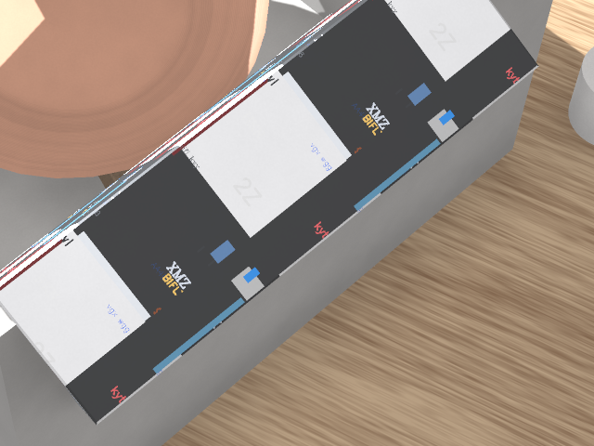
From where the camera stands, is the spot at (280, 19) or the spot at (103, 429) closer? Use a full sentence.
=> Measured from the camera, the closer of the spot at (280, 19) and the spot at (103, 429) is the spot at (103, 429).
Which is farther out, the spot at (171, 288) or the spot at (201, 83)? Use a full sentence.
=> Between the spot at (171, 288) and the spot at (201, 83), the greater distance from the camera belongs to the spot at (201, 83).
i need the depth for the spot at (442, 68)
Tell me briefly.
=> The depth of the spot at (442, 68) is 53.7 cm.
